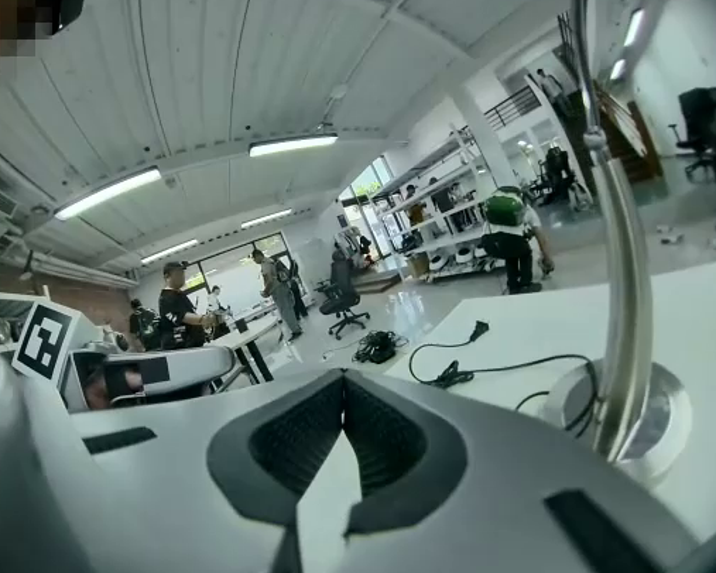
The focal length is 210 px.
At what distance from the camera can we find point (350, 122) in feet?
8.347

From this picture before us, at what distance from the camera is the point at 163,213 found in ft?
8.007

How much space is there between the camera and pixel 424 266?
3328 mm

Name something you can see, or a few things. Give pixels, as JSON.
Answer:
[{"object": "lamp stem", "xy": [616, 266]}]

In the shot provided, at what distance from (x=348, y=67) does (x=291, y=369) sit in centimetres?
338.1

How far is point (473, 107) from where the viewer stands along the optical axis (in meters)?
1.969

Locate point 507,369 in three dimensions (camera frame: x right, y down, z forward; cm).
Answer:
(21.3, 12.1, 26.5)

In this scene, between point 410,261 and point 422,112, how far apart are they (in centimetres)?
231.6

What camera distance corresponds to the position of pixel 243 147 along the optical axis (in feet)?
6.515

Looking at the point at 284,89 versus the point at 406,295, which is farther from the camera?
the point at 406,295

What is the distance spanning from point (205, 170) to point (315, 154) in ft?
5.648

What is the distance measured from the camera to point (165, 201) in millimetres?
2227

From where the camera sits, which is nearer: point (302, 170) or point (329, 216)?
point (302, 170)

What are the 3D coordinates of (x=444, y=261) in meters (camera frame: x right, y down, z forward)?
(1.296, -0.356, 3.075)

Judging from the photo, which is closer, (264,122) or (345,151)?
(264,122)

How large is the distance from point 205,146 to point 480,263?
3.600m

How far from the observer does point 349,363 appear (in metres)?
2.063

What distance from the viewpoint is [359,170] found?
3946 mm
